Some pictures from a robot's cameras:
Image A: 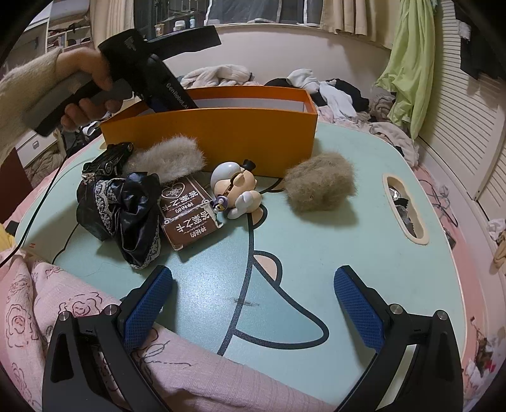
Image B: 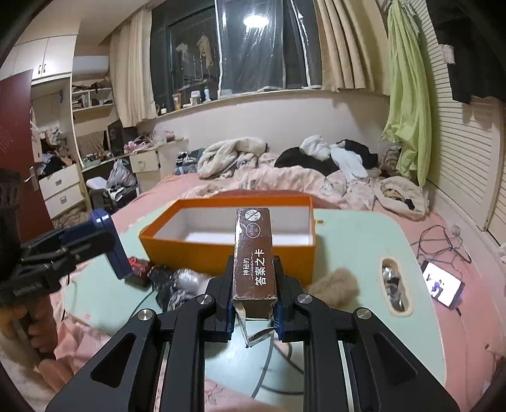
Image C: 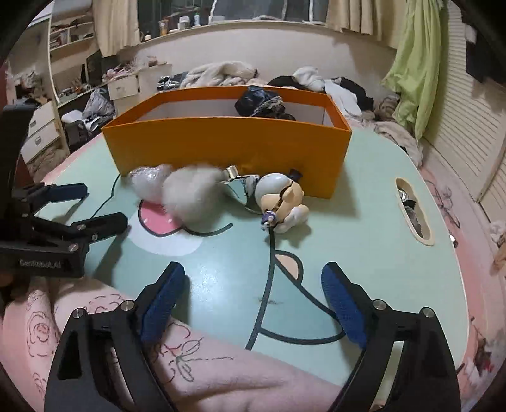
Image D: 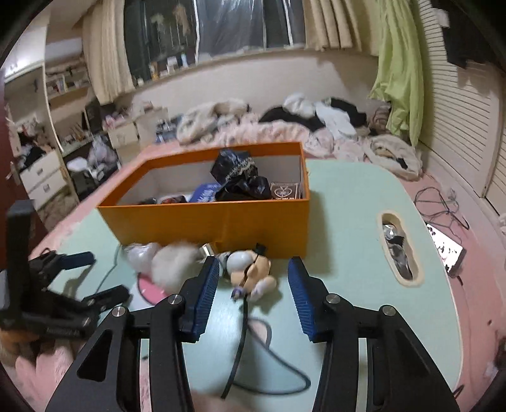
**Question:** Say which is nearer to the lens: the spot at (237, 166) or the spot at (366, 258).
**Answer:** spot at (366, 258)

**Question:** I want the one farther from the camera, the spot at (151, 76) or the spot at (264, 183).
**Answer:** spot at (151, 76)

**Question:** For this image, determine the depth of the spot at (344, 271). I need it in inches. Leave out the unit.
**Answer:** 6.0

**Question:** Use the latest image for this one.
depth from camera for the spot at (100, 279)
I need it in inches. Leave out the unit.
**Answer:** 7.0

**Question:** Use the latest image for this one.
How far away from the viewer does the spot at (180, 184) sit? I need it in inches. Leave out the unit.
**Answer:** 11.6

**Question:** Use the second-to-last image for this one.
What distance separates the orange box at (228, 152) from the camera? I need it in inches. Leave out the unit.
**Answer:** 5.8

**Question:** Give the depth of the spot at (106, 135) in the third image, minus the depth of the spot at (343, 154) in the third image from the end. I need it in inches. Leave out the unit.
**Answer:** -35.5

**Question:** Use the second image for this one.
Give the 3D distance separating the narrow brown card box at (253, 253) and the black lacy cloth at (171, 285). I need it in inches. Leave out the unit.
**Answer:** 6.7

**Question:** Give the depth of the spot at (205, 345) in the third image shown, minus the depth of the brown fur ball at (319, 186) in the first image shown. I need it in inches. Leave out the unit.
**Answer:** -1.9

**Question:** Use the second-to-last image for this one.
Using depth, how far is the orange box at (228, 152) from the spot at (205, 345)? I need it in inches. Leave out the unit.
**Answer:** 5.2

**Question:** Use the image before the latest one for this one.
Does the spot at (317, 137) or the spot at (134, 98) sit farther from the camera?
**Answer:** spot at (134, 98)

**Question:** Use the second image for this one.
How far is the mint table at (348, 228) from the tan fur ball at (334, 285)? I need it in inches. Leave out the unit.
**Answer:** 6.8

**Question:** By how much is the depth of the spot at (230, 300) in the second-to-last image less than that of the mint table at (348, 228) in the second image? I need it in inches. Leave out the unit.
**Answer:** 8.3

